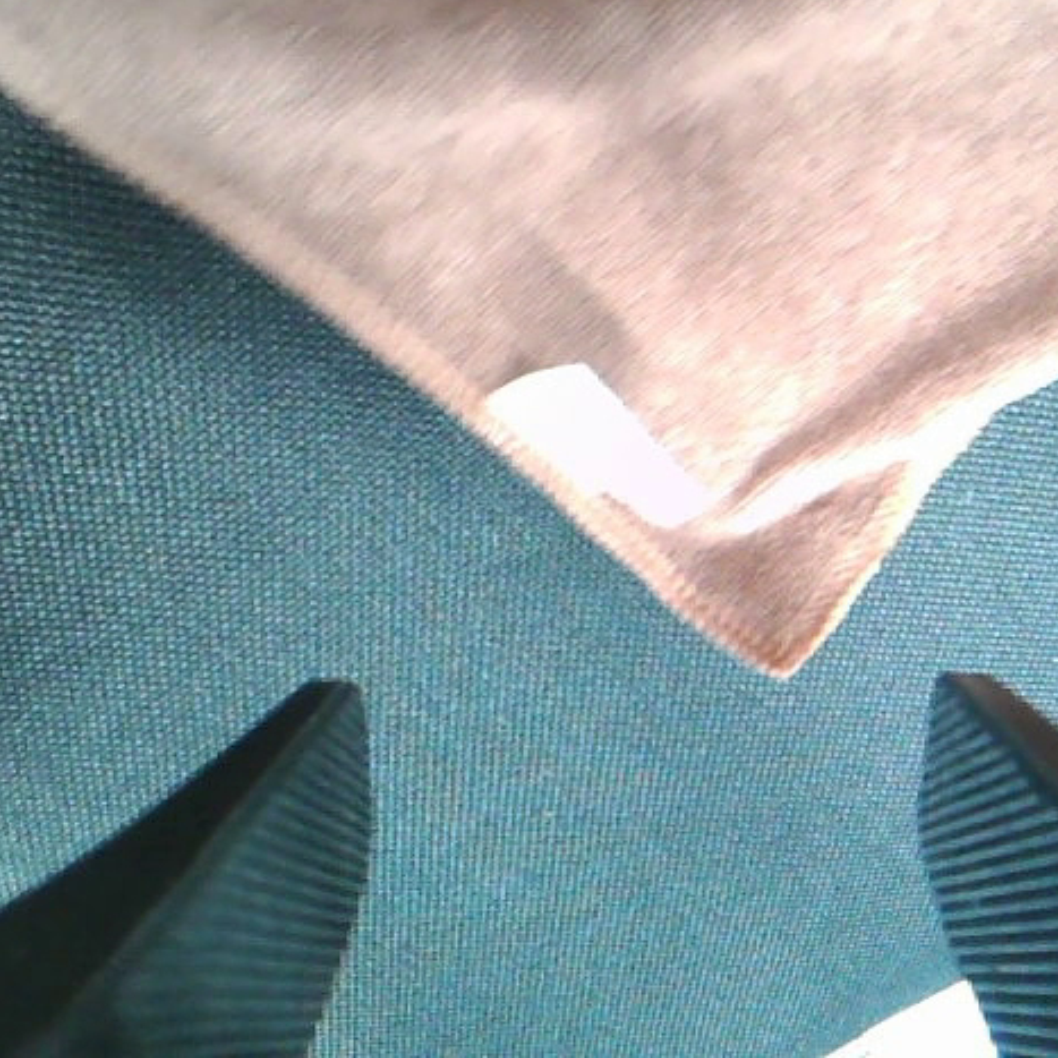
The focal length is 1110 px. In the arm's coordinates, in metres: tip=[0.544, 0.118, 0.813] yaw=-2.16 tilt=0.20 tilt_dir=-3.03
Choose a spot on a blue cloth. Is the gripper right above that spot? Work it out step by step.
Blue cloth: pixel (191, 508)
Where the gripper would land: (576, 411)
Gap right in the picture: about -0.064 m
Gap up in the picture: about -0.015 m
Picture right, in the arm's axes = (cos(yaw), sin(yaw)) = (cos(-2.16), sin(-2.16)) = (-0.556, -0.831)
Picture up, in the arm's axes = (-sin(yaw), cos(yaw)) = (0.831, -0.556)
Move = gap right * picture right + gap up * picture up = -0.064 * (-0.556, -0.831) + (-0.015) * (0.831, -0.556) = (0.023, 0.062) m
Goal = tip + move = (0.544, 0.118) + (0.023, 0.062) = (0.567, 0.180) m
Length of the move = sqrt(0.023^2 + 0.062^2) = 0.066 m
Lined up (within 0.02 m)? 0.066 >= 0.02, so no
